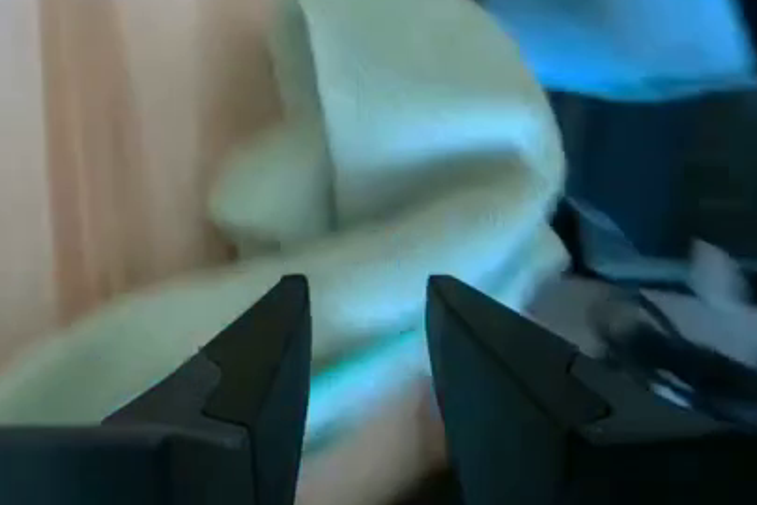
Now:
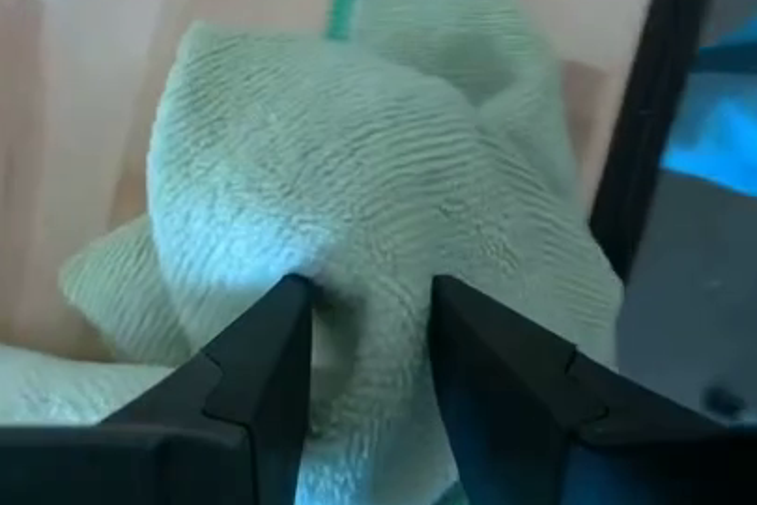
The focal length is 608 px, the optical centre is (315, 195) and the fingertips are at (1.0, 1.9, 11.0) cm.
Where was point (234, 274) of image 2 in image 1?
[427, 140]
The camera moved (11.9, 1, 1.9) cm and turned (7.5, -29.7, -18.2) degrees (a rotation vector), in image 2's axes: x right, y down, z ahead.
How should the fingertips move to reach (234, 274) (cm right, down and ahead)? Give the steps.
Same point in image 1: (427, 140)
Lens distortion: small
Without the rotation = (427, 140) rotated by (-7.5, 29.7, 18.2) degrees = (824, 326)
Shift in x = 824 - 234 = 590 px
Pixels from centre = 824 - 315 = 509 px
Depth = (focal length * move right - pixels from centre * move ahead) / shift = (608 * 11.9 - 509 * 1.9) / 590 = (7235.2 - 967.1) / 590 = 6268.1 / 590 = 10.6 cm
Right of the camera = (x - centre x) * depth / focal length = (234 - 315) * 10.6 / 608 = -1.4 cm
Down from the camera = (y - centre y) * depth / focal length = (274 - 195) * 10.6 / 608 = 1.4 cm
From the fingertips = (right, down, depth) - fingertips = (-1.4, 1.4, 10.6) - (1.0, 1.9, 11.0) = (-2.4, -0.5, -0.4) cm
Between the fingers? maybe
